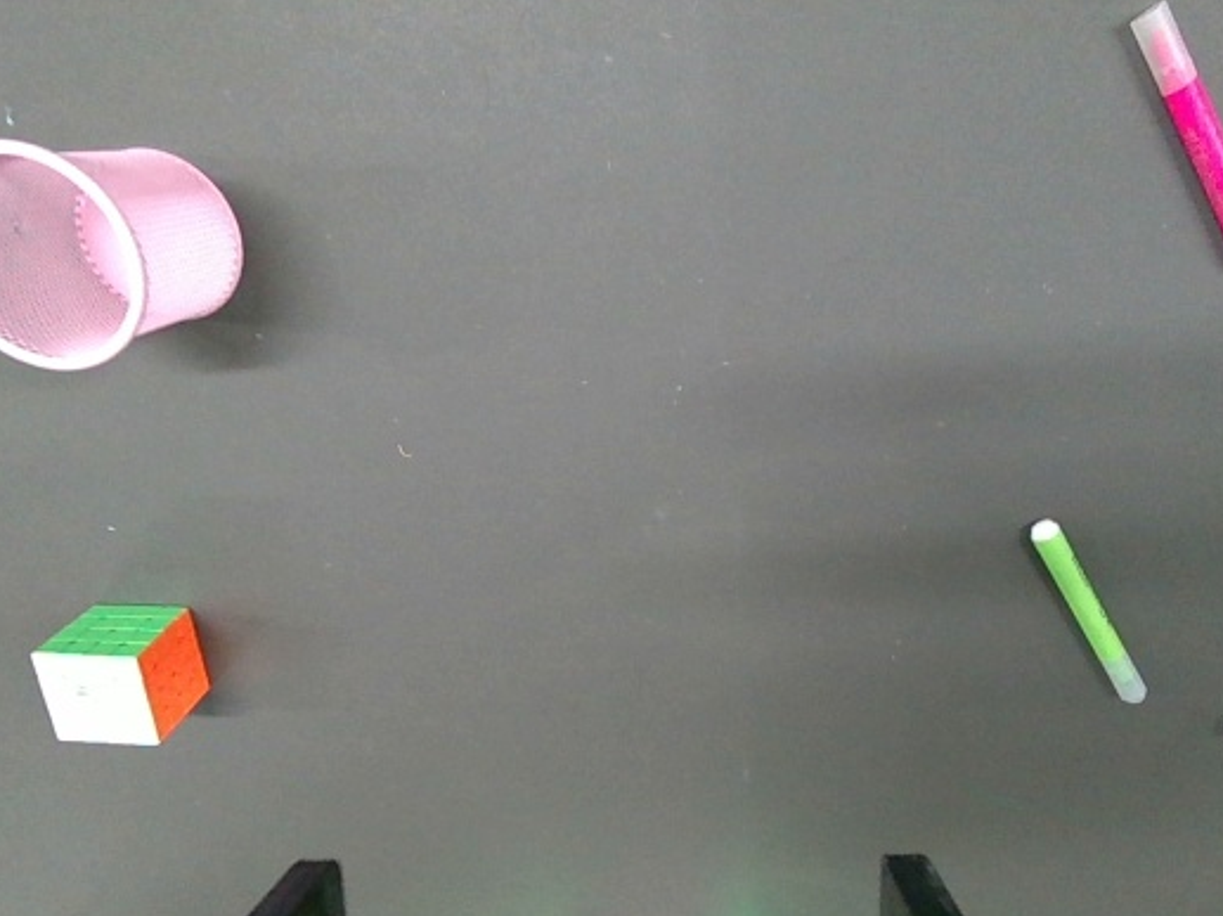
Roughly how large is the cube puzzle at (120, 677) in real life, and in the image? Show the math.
Actual span ~ 8.2 cm
Edge pixels: (120, 607), (120, 744)
Apparent span = 744 - 607 = 137 px
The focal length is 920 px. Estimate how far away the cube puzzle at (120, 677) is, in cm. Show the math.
Depth = focal length * actual span / apparent span = 920 * 8.2 / 137 = 55.1 cm
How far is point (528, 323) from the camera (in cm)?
47.3
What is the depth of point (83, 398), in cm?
50.0
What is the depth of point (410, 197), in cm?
44.9
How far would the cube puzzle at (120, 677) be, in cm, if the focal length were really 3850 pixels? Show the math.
Depth = focal length * actual span / apparent span = 3850 * 8.2 / 137 = 230.4 cm
